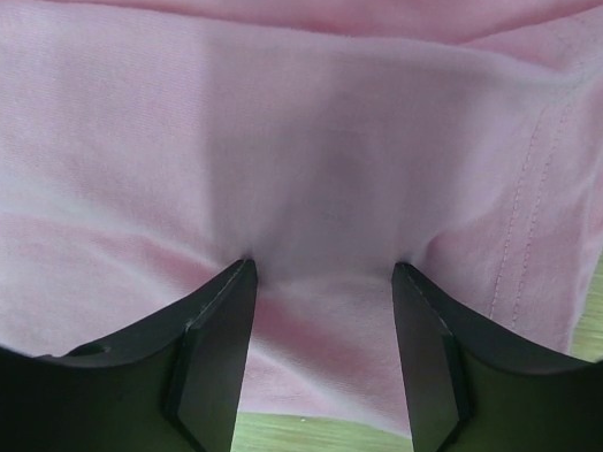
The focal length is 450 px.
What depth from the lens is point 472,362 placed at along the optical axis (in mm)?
68

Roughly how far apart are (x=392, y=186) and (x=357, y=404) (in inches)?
3.50

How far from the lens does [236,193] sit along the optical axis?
14.4 cm

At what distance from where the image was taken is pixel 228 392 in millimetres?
113

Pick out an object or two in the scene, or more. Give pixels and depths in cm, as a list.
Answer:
- slightly puckered cloth (306,115): 13.3 cm

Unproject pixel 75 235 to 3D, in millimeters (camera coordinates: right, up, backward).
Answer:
(-76, -3, -155)

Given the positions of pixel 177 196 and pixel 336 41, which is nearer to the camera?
pixel 336 41

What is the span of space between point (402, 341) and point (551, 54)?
89 mm

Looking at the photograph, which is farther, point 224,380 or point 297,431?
point 297,431

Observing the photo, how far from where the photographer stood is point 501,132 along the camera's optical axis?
0.13 m

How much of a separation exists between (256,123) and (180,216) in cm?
3.9

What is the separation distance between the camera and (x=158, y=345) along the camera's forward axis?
0.260 ft

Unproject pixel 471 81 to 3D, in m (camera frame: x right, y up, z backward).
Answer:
(0.047, 0.041, -0.122)

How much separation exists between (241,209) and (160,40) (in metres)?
0.05

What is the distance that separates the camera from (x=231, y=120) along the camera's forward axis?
0.444 feet

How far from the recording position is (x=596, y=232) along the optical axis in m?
0.14

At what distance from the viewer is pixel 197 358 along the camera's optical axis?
0.09 metres
